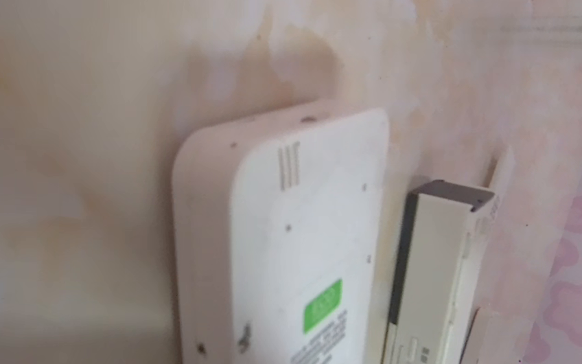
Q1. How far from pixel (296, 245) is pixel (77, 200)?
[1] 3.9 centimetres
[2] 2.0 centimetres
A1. [1] 3.9 centimetres

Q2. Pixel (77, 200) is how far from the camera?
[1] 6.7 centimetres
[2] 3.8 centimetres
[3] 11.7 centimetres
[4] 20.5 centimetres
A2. [1] 6.7 centimetres

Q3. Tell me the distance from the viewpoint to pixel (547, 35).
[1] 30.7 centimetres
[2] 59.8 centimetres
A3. [1] 30.7 centimetres

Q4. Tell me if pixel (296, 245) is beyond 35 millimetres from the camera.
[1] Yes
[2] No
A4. [1] Yes

